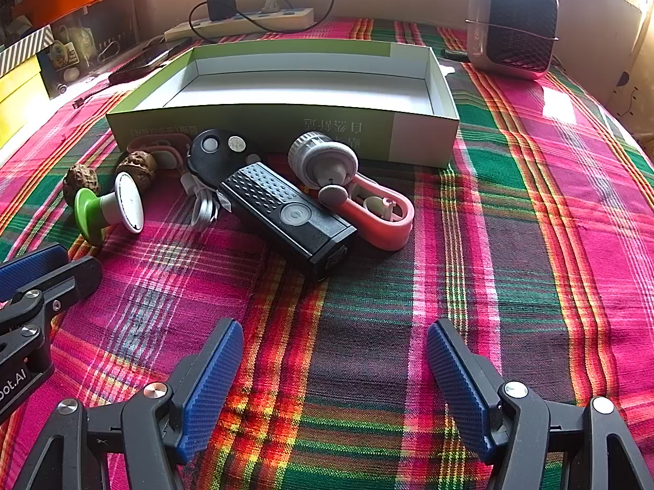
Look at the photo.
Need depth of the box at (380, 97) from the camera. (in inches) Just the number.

9.8

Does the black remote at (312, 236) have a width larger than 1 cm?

yes

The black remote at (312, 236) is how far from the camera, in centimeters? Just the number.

12.8

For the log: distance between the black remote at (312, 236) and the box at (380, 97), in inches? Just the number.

6.9

